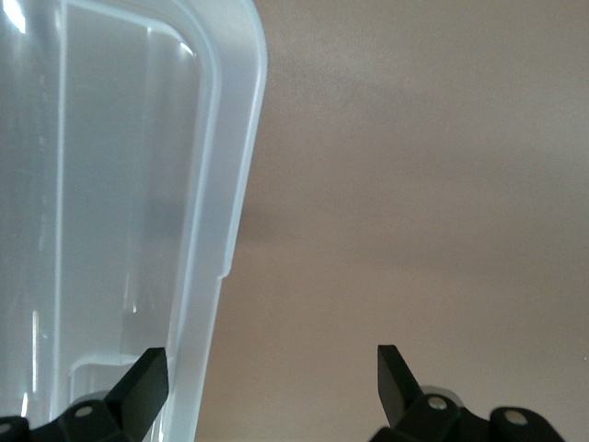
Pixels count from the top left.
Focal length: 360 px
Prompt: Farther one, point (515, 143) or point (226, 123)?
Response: point (515, 143)

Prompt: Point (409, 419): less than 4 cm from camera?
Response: no

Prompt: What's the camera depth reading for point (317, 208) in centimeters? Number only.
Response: 32.9

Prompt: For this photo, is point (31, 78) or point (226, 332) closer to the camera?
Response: point (31, 78)

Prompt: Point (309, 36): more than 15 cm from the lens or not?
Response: yes

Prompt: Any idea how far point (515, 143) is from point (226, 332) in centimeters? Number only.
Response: 34.0

